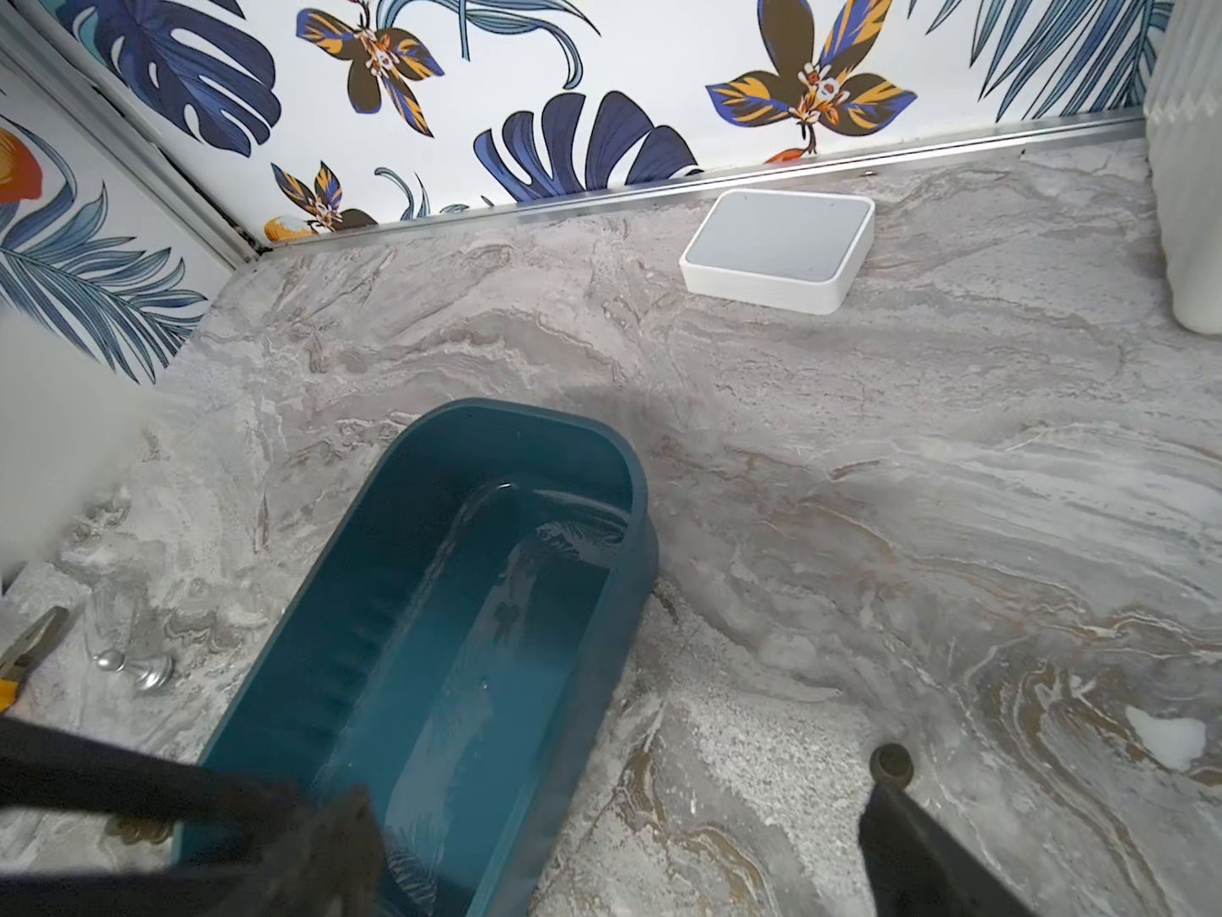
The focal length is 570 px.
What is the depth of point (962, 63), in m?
0.361
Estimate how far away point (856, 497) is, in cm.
28.0
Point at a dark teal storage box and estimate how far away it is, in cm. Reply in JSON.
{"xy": [432, 680], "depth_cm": 31.2}
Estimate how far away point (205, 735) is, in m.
0.346
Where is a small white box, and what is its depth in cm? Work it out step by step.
Pixel: (775, 250)
Edge pixels: (693, 237), (863, 258)
Size in pixels = √((863 - 693)² + (258 - 237)²) = 171 px
Physical size ≈ 10.9 cm
Distance = focal length × physical size / size in pixels = 570 × 10.9 / 171 = 36.3 cm
